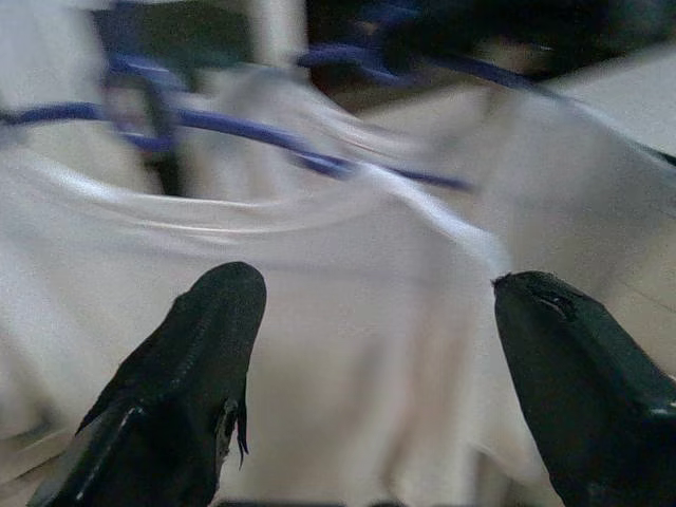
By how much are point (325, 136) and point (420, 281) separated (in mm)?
129

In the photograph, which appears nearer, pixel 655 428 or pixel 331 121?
pixel 655 428

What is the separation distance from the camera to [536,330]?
0.08 metres

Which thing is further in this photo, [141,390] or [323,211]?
[323,211]

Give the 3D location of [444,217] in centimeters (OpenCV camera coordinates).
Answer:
(4.6, -1.6, 19.3)

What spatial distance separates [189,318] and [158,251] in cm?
19.1

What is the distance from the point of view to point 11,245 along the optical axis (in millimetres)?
270

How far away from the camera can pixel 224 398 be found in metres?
0.07

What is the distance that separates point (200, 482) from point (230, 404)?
14 millimetres

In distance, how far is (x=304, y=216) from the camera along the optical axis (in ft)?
0.73

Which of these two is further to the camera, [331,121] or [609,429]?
[331,121]

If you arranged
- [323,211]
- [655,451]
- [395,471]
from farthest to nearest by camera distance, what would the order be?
[395,471] → [323,211] → [655,451]

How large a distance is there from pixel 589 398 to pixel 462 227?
0.13 m

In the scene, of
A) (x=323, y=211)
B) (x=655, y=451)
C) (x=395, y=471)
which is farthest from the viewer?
(x=395, y=471)

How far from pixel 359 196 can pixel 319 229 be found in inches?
1.13

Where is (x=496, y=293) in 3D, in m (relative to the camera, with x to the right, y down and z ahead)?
(0.034, 0.009, 0.096)

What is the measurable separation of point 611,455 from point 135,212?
0.23 m

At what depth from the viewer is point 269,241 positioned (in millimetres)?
231

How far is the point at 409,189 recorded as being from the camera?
0.642 feet

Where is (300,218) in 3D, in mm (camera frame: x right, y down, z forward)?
(-21, -18, 224)

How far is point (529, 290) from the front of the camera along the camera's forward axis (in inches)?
3.14

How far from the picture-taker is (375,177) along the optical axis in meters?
0.20

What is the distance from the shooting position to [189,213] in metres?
0.23
